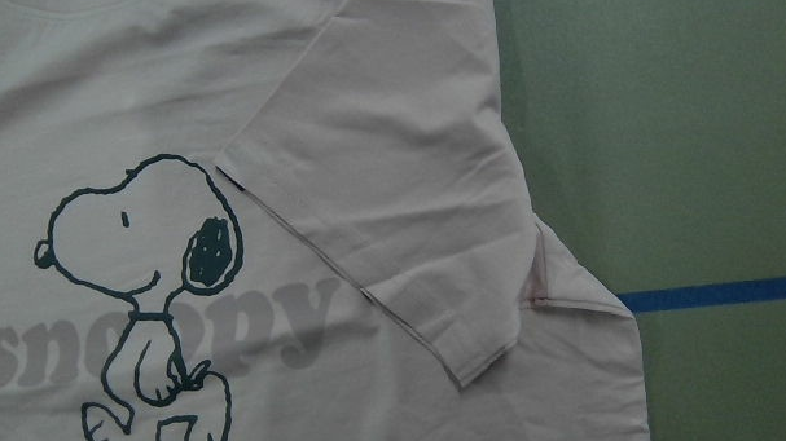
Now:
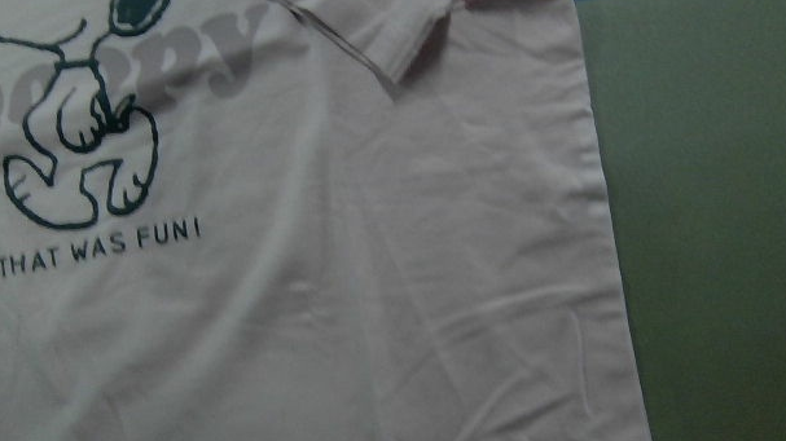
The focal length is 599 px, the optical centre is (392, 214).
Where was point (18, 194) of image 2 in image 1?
[97, 439]
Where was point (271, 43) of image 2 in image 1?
[343, 324]
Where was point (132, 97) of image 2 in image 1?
[207, 363]
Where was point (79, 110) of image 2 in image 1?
[156, 370]
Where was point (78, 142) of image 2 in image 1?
[154, 397]
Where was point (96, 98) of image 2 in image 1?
[172, 360]
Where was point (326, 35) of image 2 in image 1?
[397, 322]
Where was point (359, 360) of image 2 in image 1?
out of view
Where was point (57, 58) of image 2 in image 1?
[131, 308]
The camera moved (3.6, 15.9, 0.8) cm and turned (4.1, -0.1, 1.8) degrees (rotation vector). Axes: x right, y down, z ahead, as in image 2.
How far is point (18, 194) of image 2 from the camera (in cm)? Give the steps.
In image 1: (97, 439)
Lens distortion: small
Without the rotation = (97, 439) rotated by (-4.1, 0.1, -1.8) degrees = (97, 499)
Shift in y = 499 - 194 = 305 px
Pixels from centre = 499 - 214 = 285 px
Depth = (focal length × move down - pixels from centre × move ahead) / shift = (599 × 15.9 - 285 × 0.8) / 305 = (9524.1 - 228) / 305 = 9296.1 / 305 = 30.5 cm
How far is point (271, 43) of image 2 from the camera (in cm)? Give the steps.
In image 1: (343, 324)
Lens distortion: small
Without the rotation = (343, 324) rotated by (-4.1, 0.1, -1.8) degrees = (347, 370)
Shift in y = 370 - 43 = 327 px
Pixels from centre = 370 - 214 = 156 px
Depth = (focal length × move down - pixels from centre × move ahead) / shift = (599 × 15.9 - 156 × 0.8) / 327 = (9524.1 - 124.8) / 327 = 9399.3 / 327 = 28.7 cm
